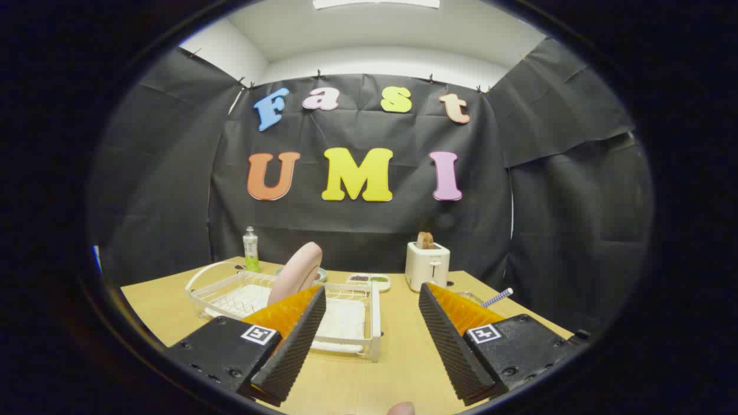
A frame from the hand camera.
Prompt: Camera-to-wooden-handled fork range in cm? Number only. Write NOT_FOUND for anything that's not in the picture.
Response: NOT_FOUND

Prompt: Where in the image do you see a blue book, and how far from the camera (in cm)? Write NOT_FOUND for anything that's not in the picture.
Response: NOT_FOUND

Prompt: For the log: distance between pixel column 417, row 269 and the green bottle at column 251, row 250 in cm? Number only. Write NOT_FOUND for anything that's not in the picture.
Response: 58.6

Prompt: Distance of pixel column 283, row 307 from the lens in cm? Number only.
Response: 9.9

